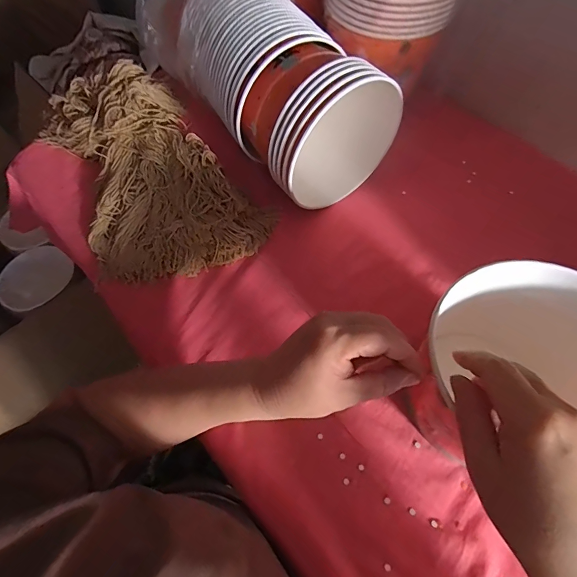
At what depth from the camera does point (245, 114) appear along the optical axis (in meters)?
0.43

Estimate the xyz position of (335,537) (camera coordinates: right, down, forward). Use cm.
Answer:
(4.0, 21.9, 33.3)

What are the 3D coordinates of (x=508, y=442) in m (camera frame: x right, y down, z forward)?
(0.119, 0.083, 0.210)

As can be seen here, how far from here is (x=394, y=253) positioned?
0.47 metres

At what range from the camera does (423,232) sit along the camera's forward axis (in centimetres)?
48.6

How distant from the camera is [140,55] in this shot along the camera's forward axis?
0.96 m

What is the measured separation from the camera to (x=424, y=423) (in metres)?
0.38

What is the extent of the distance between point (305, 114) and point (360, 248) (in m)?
0.18

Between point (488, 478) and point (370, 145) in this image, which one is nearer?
point (488, 478)

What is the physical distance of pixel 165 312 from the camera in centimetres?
42.6

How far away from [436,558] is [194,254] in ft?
1.25

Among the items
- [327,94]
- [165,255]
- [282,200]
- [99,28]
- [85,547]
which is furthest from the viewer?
[99,28]

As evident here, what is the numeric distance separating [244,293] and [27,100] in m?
0.94

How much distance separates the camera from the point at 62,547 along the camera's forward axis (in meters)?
0.20

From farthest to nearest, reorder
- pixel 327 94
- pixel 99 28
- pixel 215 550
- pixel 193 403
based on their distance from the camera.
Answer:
pixel 99 28 > pixel 327 94 > pixel 193 403 > pixel 215 550

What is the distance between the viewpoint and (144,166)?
462mm

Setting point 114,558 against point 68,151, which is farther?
point 68,151

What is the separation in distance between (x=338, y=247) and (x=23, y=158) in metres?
0.50

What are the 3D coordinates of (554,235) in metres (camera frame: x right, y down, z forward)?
(0.309, -0.063, 0.446)

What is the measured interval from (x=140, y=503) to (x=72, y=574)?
0.06 m

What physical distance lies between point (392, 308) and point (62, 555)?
358 mm

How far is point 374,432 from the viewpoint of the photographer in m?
0.37
